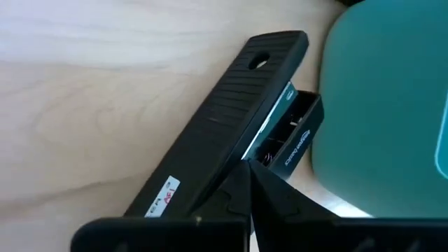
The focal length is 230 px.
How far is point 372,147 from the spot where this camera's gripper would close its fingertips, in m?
0.086

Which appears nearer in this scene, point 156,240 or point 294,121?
point 156,240

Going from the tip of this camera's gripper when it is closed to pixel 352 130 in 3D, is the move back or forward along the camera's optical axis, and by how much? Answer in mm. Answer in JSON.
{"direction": "forward", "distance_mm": 39}

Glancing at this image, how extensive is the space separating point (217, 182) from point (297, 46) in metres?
0.069

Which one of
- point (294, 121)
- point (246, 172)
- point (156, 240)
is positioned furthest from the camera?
point (294, 121)

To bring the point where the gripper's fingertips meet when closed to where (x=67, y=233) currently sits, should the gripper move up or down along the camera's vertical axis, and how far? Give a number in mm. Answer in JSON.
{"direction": "down", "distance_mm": 21}

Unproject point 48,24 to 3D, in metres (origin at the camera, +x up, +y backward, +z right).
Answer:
(0.031, -0.067, -0.053)

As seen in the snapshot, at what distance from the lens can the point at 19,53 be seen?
6.5 centimetres

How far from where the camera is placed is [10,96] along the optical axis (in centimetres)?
6.6

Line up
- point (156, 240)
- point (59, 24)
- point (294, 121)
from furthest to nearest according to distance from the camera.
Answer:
point (294, 121)
point (59, 24)
point (156, 240)

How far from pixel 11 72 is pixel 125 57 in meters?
0.032

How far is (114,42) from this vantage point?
0.254ft

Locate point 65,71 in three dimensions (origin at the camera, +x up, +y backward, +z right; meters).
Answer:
(0.018, -0.072, -0.051)

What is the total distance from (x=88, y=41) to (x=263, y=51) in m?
0.072

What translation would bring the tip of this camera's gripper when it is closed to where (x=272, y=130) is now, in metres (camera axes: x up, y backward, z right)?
(0.018, -0.003, 0.013)

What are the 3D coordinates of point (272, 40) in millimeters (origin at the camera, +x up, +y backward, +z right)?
(42, -109, 23)

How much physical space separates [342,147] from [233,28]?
0.360ft

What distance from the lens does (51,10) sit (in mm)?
67

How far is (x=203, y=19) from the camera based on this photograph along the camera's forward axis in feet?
0.303

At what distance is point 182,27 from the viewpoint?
0.088 meters

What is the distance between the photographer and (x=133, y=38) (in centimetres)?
8.0

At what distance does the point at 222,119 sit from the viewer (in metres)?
0.097

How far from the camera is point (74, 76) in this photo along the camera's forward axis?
0.241 feet

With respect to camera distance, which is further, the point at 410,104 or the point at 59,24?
the point at 410,104

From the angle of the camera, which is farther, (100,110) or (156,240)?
(100,110)

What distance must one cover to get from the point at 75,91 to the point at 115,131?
0.061ft

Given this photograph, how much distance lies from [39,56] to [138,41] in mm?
30
